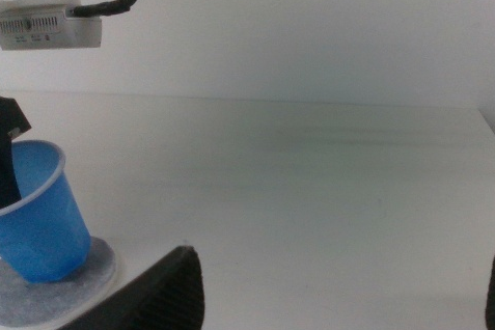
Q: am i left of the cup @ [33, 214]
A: No.
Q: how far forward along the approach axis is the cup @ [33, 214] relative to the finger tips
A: Around 16.5 cm to go.
